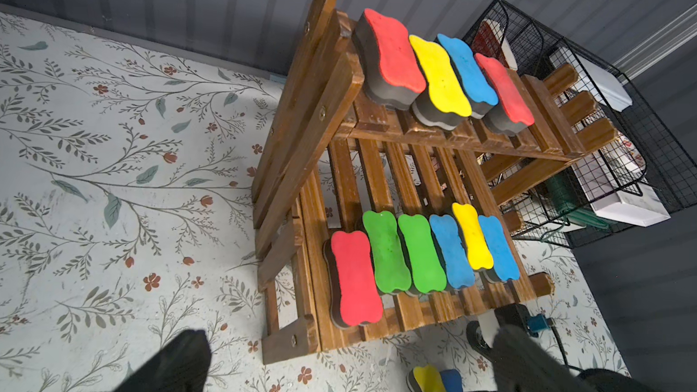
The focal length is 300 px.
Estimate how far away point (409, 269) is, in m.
0.269
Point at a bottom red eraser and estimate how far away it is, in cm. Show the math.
Pixel: (357, 302)
Edge pixels: (331, 280), (373, 274)
Span in the image = √((373 − 331)² + (280 − 274)²) = 42 px
Physical span ≈ 3.5 cm
Depth = focal length × physical span ÷ span in the image = 300 × 3.5 ÷ 42 = 25.0 cm
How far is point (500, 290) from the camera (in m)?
0.329
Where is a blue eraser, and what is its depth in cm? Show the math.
Pixel: (482, 96)
Edge pixels: (453, 38), (487, 111)
Span in the image = √((487 − 453)² + (111 − 38)²) = 81 px
Physical span ≈ 6.6 cm
Depth = focal length × physical span ÷ span in the image = 300 × 6.6 ÷ 81 = 24.4 cm
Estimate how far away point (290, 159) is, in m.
0.263
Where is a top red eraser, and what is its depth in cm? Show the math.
Pixel: (495, 69)
Edge pixels: (487, 57), (525, 124)
Span in the image = √((525 − 487)² + (124 − 57)²) = 77 px
Physical span ≈ 6.3 cm
Depth = focal length × physical span ÷ span in the image = 300 × 6.3 ÷ 77 = 24.5 cm
